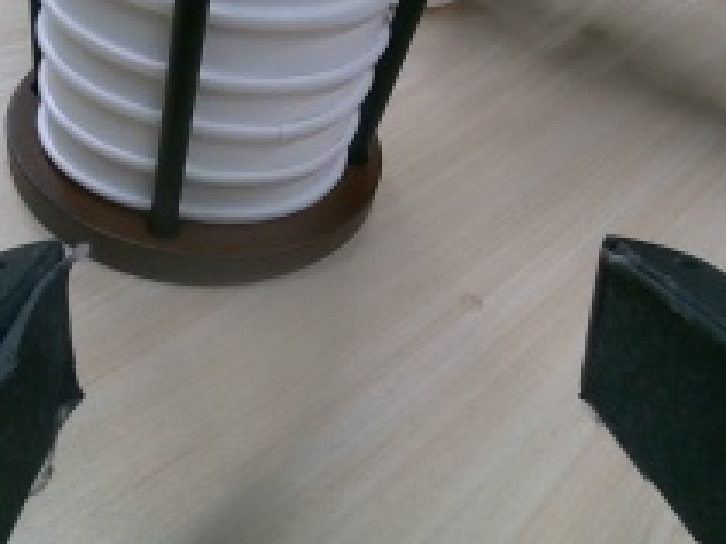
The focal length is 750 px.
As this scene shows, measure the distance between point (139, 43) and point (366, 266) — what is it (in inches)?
3.42

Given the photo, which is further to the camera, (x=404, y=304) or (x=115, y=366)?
(x=404, y=304)

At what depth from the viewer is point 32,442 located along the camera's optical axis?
83 millimetres

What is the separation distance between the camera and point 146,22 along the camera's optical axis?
0.14m

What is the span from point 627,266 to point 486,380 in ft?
0.31

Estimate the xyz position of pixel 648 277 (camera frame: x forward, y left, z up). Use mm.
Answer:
(93, -33, 0)

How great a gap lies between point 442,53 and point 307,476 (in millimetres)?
200

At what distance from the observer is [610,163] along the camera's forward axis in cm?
27.4

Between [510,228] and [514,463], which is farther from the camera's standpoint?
[510,228]

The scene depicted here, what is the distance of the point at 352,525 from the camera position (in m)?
0.15

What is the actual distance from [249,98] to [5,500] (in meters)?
0.10

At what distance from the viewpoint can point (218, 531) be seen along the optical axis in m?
0.14

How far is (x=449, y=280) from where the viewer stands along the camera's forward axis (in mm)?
209

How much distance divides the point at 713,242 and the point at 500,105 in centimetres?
8.5

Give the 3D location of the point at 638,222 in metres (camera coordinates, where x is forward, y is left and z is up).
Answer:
(0.253, -0.087, 0.016)

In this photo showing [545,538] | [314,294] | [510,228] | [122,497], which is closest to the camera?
[122,497]

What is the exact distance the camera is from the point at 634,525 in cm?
17.0

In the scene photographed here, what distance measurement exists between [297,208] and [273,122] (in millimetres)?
32

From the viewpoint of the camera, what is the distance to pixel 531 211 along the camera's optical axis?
0.24 m

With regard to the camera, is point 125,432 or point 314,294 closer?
point 125,432

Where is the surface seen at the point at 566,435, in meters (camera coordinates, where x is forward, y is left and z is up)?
(0.183, -0.046, -0.038)

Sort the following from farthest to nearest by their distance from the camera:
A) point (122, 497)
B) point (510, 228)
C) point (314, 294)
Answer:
point (510, 228) → point (314, 294) → point (122, 497)

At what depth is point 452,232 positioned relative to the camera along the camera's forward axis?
22.4cm
